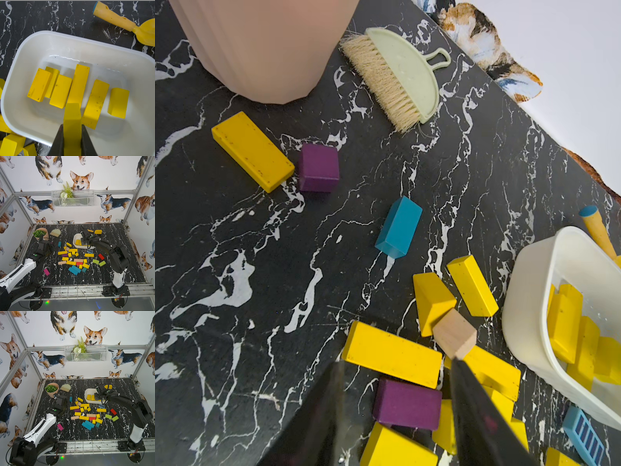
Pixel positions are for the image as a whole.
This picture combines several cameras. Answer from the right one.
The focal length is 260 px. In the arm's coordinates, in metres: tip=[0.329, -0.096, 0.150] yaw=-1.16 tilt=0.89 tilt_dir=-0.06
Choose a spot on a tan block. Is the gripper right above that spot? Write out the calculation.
Tan block: at (453, 336)
Where the gripper would land: (315, 340)
Offset right in the picture ≈ 0.112 m
Offset up in the picture ≈ 0.000 m
Picture right, in the arm's axes = (cos(yaw), sin(yaw)) = (cos(-1.16), sin(-1.16)) = (0.399, -0.917)
Picture up, in the arm's axes = (-sin(yaw), cos(yaw)) = (0.917, 0.399)
Move = offset right × picture right + offset up × picture up = 0.112 × (0.399, -0.917) + 0.000 × (0.917, 0.399) = (0.045, -0.103) m
Target = tip + move = (0.329, -0.096) + (0.045, -0.103) = (0.374, -0.199) m
Distance to move = √(0.045² + (-0.103)²) = 0.112 m
Lined up (within 0.02 m)? 0.112 ≥ 0.02, so no
